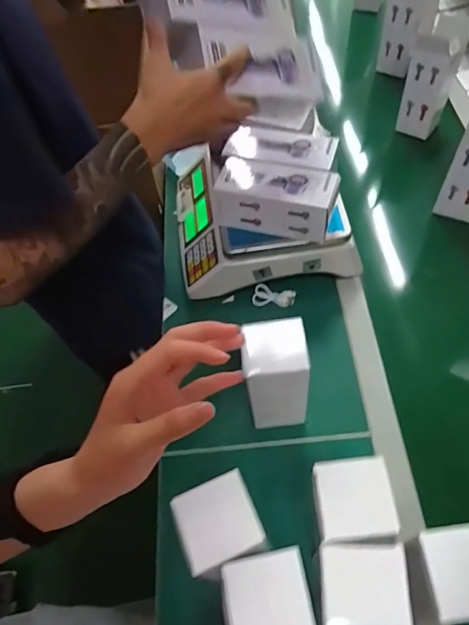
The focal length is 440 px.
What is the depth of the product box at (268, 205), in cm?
63.9
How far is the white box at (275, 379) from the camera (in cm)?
57.1
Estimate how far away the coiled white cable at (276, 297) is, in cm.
74.3
